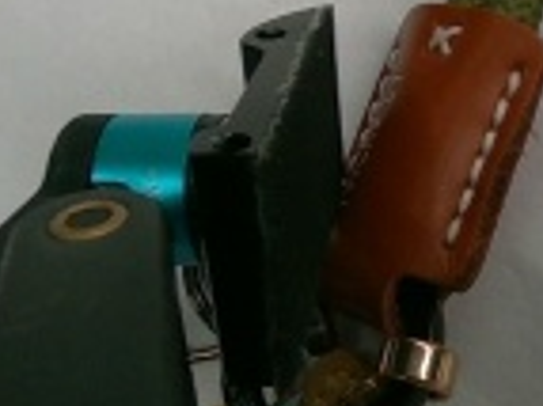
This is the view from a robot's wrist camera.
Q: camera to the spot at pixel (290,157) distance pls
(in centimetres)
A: The spot at pixel (290,157) sits about 8cm away.
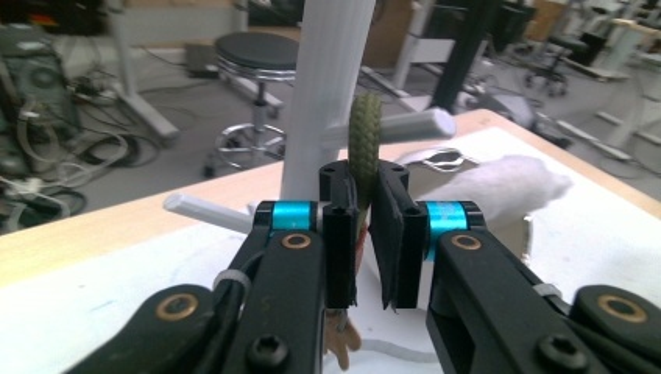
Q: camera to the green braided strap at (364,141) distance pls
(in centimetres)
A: The green braided strap at (364,141) sits about 11cm away.
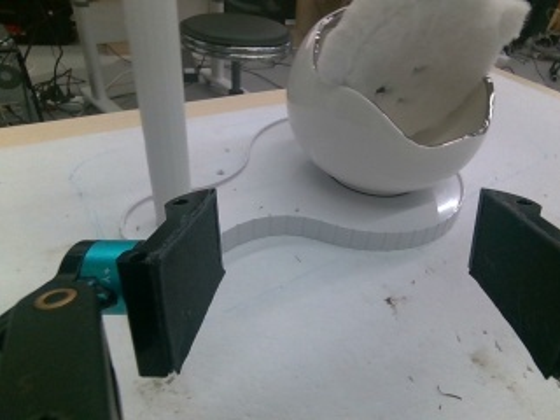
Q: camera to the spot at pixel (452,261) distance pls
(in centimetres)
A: The spot at pixel (452,261) sits about 24cm away.
